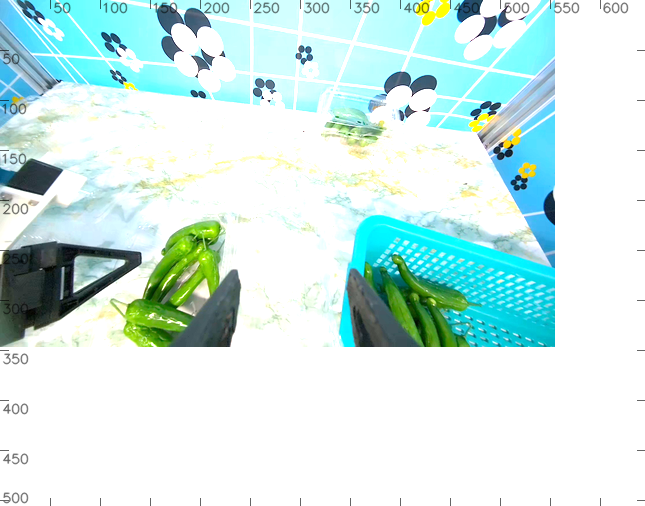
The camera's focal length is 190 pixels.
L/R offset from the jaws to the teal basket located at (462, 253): right: 7 inches
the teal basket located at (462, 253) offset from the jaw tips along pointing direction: 3 inches
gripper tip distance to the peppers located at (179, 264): 8 inches
